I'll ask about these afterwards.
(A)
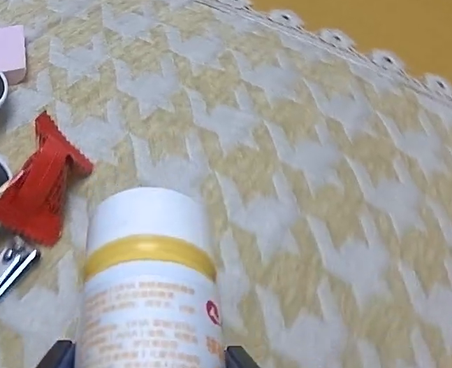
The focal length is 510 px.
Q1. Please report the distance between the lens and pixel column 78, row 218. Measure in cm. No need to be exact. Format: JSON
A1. {"result_cm": 21}

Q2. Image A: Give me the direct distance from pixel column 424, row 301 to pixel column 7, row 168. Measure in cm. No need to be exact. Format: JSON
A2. {"result_cm": 19}

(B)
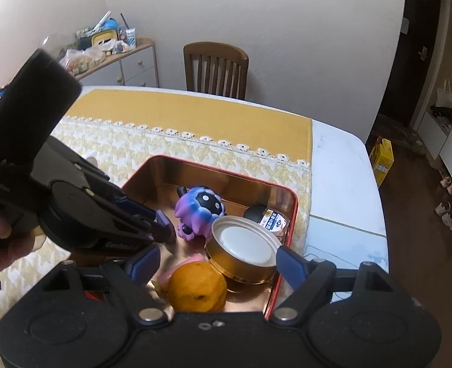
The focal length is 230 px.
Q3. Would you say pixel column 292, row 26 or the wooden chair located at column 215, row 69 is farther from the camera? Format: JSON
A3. {"result": "wooden chair located at column 215, row 69"}

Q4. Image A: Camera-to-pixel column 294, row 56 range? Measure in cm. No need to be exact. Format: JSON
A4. {"result_cm": 30}

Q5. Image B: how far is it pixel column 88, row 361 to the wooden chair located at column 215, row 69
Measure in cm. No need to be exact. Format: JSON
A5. {"result_cm": 124}

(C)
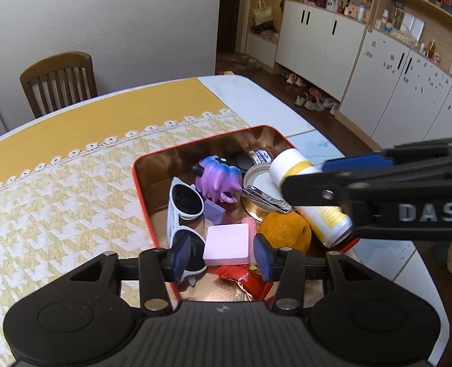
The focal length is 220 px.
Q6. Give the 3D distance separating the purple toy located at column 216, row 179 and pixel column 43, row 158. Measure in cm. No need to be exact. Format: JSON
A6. {"result_cm": 32}

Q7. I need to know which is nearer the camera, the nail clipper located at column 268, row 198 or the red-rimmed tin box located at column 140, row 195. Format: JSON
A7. {"result": "red-rimmed tin box"}

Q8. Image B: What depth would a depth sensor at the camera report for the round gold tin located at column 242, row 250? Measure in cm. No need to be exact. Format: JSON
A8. {"result_cm": 19}

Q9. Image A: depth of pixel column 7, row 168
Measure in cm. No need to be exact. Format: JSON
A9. {"result_cm": 21}

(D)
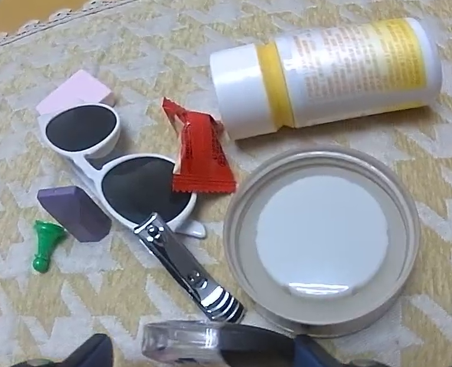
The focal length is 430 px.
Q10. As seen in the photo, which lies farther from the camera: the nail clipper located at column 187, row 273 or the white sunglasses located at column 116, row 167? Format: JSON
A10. {"result": "white sunglasses"}

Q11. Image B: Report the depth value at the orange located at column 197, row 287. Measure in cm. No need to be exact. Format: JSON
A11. {"result_cm": 17}

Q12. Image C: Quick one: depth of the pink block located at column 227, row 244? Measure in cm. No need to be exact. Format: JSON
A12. {"result_cm": 20}

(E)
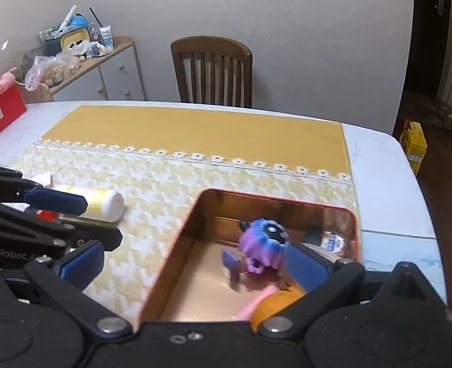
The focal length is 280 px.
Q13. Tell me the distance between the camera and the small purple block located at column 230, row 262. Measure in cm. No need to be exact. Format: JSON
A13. {"result_cm": 28}

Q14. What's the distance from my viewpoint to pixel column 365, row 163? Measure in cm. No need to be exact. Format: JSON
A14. {"result_cm": 45}

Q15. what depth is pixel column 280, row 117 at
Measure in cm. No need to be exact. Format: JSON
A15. {"result_cm": 56}

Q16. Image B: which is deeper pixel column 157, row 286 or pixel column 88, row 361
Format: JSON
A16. {"result": "pixel column 157, row 286"}

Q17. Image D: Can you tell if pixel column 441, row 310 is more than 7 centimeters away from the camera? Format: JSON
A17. {"result": true}

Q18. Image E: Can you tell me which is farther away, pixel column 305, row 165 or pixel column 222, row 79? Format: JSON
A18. {"result": "pixel column 222, row 79"}

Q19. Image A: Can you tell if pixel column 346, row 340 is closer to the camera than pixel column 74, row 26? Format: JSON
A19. {"result": true}

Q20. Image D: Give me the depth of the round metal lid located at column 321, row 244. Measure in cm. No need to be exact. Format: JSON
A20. {"result_cm": 17}

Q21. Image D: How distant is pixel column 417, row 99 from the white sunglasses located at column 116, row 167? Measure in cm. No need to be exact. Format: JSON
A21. {"result_cm": 15}

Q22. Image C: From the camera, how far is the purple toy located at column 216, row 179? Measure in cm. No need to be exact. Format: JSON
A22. {"result_cm": 22}

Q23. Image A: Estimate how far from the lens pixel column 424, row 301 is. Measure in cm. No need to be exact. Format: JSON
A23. {"result_cm": 21}

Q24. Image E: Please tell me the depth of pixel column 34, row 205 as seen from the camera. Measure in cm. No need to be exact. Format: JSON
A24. {"result_cm": 17}

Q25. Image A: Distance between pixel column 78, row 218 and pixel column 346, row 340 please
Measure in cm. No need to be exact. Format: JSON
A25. {"result_cm": 12}

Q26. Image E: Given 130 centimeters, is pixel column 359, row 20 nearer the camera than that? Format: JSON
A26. {"result": true}

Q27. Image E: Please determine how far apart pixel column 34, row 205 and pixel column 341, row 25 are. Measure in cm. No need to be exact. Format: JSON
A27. {"result_cm": 120}

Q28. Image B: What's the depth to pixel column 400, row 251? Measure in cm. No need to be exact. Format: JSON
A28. {"result_cm": 102}

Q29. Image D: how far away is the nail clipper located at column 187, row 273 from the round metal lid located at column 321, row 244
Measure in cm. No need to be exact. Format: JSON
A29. {"result_cm": 5}

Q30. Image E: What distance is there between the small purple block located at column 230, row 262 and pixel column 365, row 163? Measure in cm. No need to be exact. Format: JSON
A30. {"result_cm": 31}

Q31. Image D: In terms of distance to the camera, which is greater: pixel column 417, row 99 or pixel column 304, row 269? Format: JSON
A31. {"result": "pixel column 417, row 99"}

